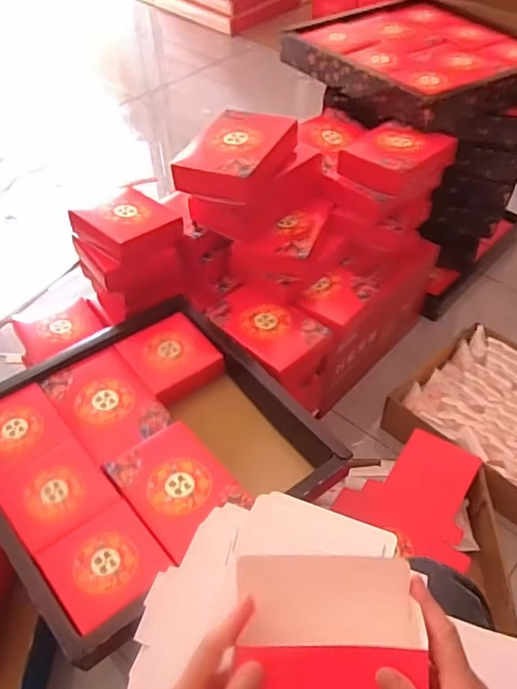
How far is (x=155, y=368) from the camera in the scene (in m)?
0.869

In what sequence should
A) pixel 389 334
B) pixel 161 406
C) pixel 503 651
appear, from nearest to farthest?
pixel 503 651 < pixel 161 406 < pixel 389 334

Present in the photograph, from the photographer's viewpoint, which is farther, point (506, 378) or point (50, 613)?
point (506, 378)

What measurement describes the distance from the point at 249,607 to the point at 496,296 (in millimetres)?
1276

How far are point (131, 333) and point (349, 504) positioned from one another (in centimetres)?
46.4

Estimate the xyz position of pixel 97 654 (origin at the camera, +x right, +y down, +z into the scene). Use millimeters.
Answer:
(-188, 362, 577)

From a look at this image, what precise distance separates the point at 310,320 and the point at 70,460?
45.4cm

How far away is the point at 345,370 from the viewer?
1064 mm

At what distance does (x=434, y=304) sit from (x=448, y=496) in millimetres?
574

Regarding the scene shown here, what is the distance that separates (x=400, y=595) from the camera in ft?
1.116

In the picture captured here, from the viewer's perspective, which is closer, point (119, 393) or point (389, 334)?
point (119, 393)

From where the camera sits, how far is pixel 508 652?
1.291 ft

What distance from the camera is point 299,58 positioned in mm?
1275

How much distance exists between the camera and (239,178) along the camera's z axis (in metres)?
0.846

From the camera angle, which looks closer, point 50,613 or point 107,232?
point 50,613

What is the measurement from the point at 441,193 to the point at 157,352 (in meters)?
0.760

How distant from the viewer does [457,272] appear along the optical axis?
1.320m

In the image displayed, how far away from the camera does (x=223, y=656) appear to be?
1.076 ft

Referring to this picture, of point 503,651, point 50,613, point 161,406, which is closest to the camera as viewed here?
point 503,651

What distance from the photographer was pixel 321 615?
34.1 cm

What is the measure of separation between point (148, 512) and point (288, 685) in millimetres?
399

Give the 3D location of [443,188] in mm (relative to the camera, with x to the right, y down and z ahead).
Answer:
(413, -325, 1259)

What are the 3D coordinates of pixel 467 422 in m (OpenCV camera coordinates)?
(0.398, 0.154, 0.990)
